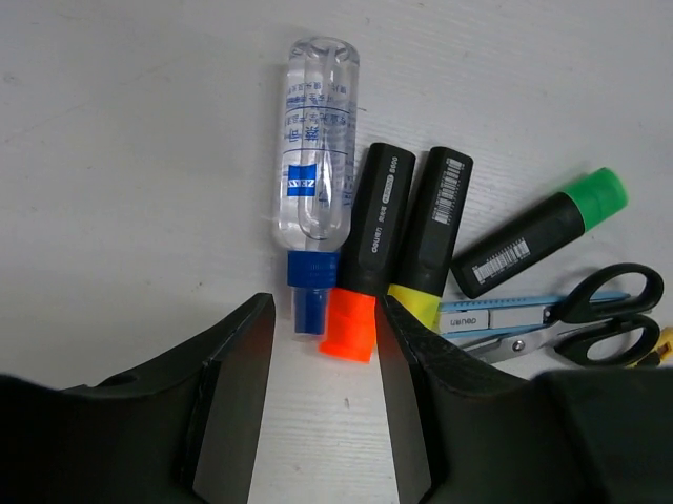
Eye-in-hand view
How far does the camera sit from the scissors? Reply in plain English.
The depth of the scissors is 22.0 cm.
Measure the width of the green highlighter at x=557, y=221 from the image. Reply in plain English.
From the image, the width of the green highlighter at x=557, y=221 is estimated at 2.5 cm.
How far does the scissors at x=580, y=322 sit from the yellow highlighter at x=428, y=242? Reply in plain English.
Measured point to point, the yellow highlighter at x=428, y=242 and the scissors at x=580, y=322 are 9.9 cm apart.
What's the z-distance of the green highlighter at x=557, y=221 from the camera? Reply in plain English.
In camera coordinates, the green highlighter at x=557, y=221 has a depth of 21.3 cm.
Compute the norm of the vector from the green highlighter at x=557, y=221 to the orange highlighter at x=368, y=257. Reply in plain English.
The Euclidean distance from the green highlighter at x=557, y=221 to the orange highlighter at x=368, y=257 measures 10.4 cm.
